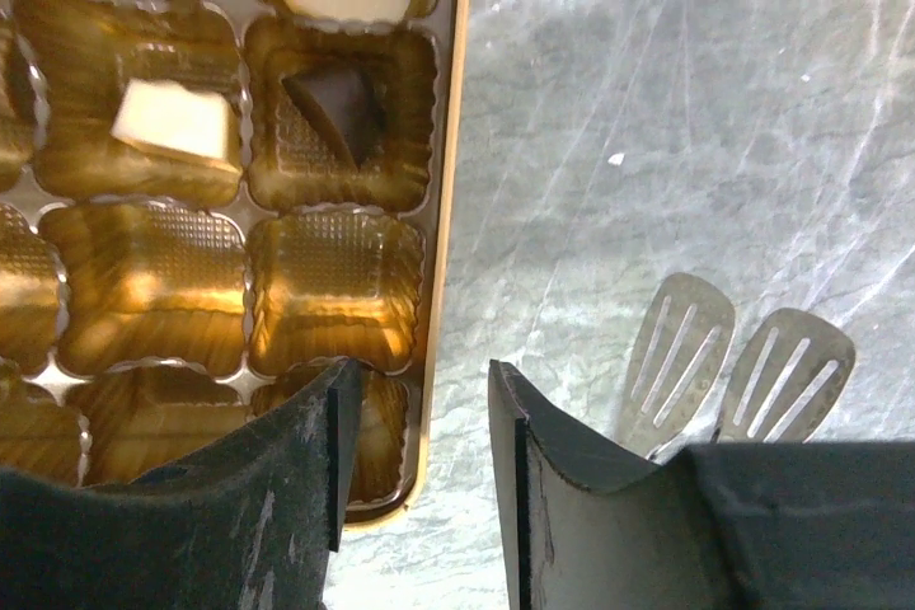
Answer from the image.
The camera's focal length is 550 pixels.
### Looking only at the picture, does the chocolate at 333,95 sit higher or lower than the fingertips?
Higher.

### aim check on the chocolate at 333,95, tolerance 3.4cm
No.

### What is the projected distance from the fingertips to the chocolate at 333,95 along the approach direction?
5cm.

